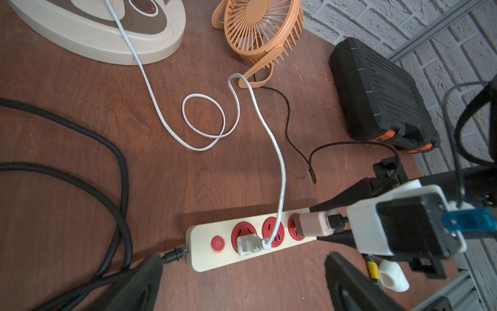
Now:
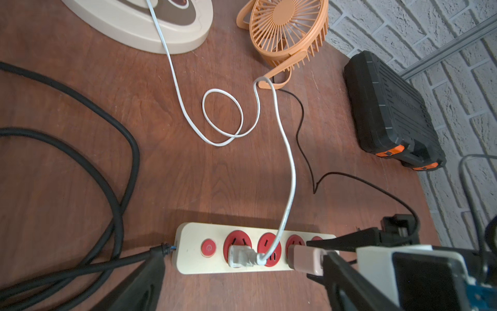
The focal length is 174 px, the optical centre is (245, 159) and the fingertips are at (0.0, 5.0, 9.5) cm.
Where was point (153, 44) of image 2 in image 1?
[124, 56]
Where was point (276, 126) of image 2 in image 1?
[260, 125]
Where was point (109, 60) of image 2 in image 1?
[80, 78]
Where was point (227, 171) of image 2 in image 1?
[211, 177]
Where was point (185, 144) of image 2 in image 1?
[165, 154]
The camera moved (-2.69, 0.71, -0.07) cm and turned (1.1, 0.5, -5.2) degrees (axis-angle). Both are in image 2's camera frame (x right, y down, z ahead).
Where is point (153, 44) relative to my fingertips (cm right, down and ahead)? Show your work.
Same point in image 1: (124, 56)
Lens distortion: small
With the camera's turn undone = (124, 56) rotated by (-1.1, -0.5, 5.2) degrees = (133, 49)
Parallax in x = 133 - 153 = -20 px
Pixels from centre = 133 - 245 = -112 px
Depth = (focal length · move right - pixels from centre · move ahead) / parallax = (174 · (-2.69) - (-112) · (-0.07)) / (-20) = (-468.06 - 7.84) / (-20) = -475.9 / (-20) = 23.8 cm
Right of the camera ≈ -12.6 cm
Down from the camera ≈ -14.7 cm
Offset = (right, down, depth) - fingertips = (-12.6, -14.7, 23.8) - (0.0, 5.0, 9.5) = (-12.6, -19.7, 14.3) cm
Between the fingers? no
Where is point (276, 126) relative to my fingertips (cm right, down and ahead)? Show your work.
Same point in image 1: (260, 125)
Lens distortion: small
With the camera's turn undone = (260, 125) rotated by (-1.1, -0.5, 5.2) degrees = (261, 130)
Parallax in x = 261 - 276 = -15 px
Pixels from centre = 261 - 245 = 16 px
Depth = (focal length · move right - pixels from centre · move ahead) / parallax = (174 · (-2.69) - 16 · (-0.07)) / (-15) = (-468.06 - (-1.12)) / (-15) = -466.94 / (-15) = 31.1 cm
Right of the camera ≈ 5.6 cm
Down from the camera ≈ -5.4 cm
Offset = (right, down, depth) - fingertips = (5.6, -5.4, 31.1) - (0.0, 5.0, 9.5) = (5.6, -10.4, 21.6) cm
Between the fingers? no
